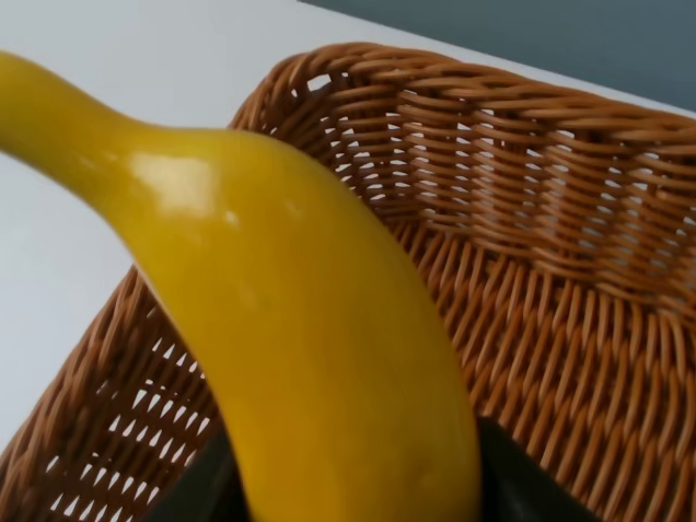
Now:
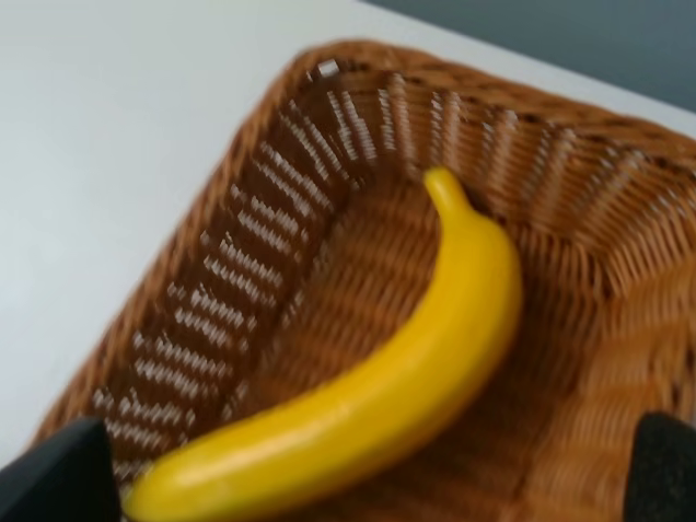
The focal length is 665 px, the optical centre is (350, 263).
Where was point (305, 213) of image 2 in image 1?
hidden
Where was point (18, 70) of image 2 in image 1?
out of view
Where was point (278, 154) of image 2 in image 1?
hidden
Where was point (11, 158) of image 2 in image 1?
out of view
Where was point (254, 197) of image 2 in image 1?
hidden
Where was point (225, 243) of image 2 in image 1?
hidden
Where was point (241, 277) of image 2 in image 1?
hidden
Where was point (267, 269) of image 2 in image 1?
hidden
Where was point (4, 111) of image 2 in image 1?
out of view
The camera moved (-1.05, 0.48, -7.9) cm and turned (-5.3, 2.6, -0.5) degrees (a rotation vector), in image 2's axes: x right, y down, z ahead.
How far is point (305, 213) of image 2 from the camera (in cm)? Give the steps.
Match in image 1: hidden, so can't triangulate
Depth by eye: about 32.3 cm
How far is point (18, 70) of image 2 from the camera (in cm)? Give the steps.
Match in image 1: out of view, so can't triangulate
Depth by eye: about 40.4 cm
